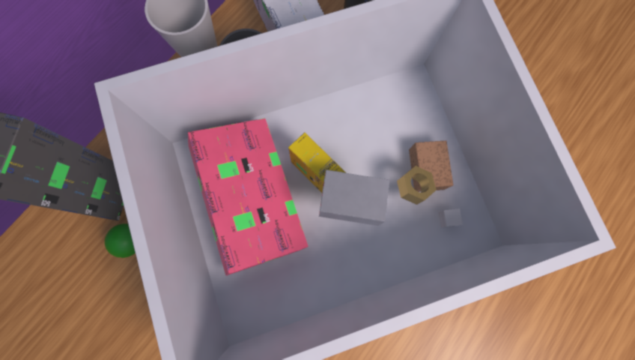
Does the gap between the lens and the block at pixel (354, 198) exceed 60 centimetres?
no
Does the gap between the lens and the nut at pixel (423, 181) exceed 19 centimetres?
yes
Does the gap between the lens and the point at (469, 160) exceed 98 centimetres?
no
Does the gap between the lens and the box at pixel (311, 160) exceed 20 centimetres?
yes
